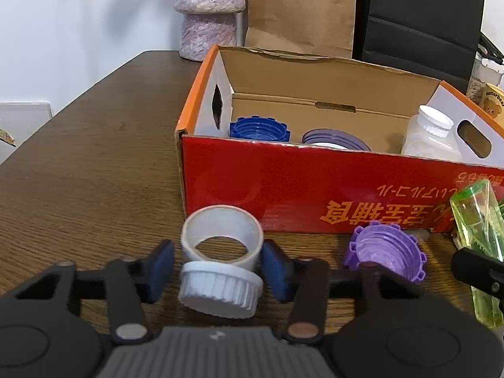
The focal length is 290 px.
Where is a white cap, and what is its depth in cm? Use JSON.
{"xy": [224, 290], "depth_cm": 12.2}
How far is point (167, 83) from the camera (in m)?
0.425
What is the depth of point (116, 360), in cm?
4.8
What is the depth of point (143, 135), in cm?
29.8
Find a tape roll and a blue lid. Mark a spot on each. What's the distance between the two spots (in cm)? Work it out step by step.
Tape roll: at (226, 221), depth ≈ 17.8 cm
Blue lid: at (256, 128), depth ≈ 27.2 cm
Difference in the image plane ≈ 7.8 cm
Depth difference = 27.2 - 17.8 = 9.4 cm
Total distance = √(difference in the image plane² + depth difference²) = √(7.8² + 9.4²) = 12.2 cm
